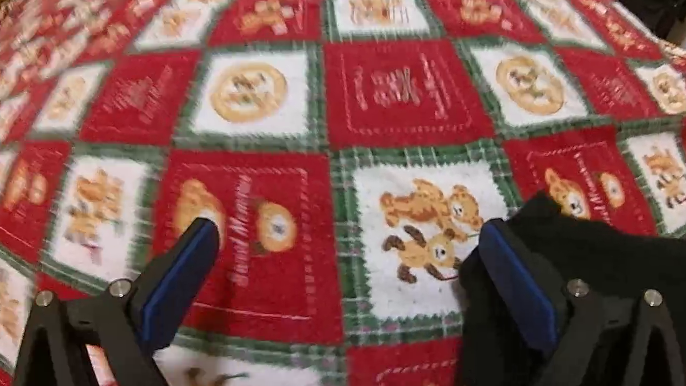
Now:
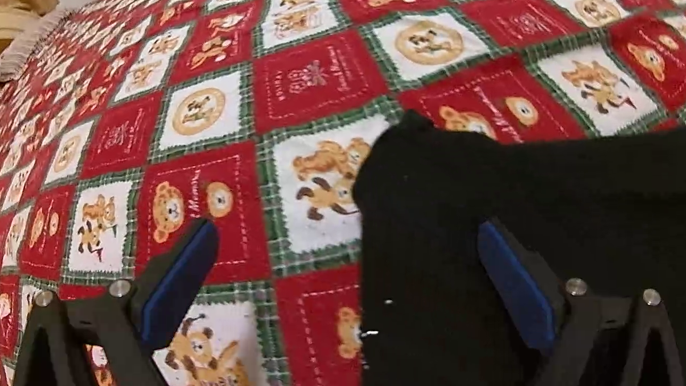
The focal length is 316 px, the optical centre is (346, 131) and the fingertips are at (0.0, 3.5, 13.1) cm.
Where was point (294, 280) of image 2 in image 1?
[374, 352]
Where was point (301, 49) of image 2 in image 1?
[385, 46]
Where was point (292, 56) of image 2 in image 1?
[374, 53]
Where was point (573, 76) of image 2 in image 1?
[652, 161]
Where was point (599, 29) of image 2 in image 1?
[677, 117]
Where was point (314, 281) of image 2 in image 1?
[399, 355]
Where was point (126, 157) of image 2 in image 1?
[143, 128]
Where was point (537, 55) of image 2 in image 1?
[629, 133]
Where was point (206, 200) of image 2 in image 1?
[256, 224]
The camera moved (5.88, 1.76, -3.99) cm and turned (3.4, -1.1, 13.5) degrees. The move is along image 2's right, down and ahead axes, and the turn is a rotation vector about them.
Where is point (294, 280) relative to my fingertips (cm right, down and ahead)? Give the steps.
Same point in image 1: (374, 352)
Lens distortion: too large to triangulate
Depth ≈ 13.8 cm
Right of the camera ≈ -2.5 cm
Down from the camera ≈ 7.1 cm
From the fingertips = (right, down, depth) − fingertips = (-2.5, 7.1, 13.8) − (0.0, 3.5, 13.1) = (-2.5, 3.6, 0.7) cm
Between the fingers? no
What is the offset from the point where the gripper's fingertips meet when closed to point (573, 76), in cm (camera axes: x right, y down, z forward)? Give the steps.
Same point in image 1: (652, 161)
Lens distortion: too large to triangulate
Depth ≈ 17.8 cm
Right of the camera ≈ 16.0 cm
Down from the camera ≈ -3.9 cm
From the fingertips = (right, down, depth) − fingertips = (16.0, -3.9, 17.8) − (0.0, 3.5, 13.1) = (16.0, -7.4, 4.7) cm
Between the fingers? no
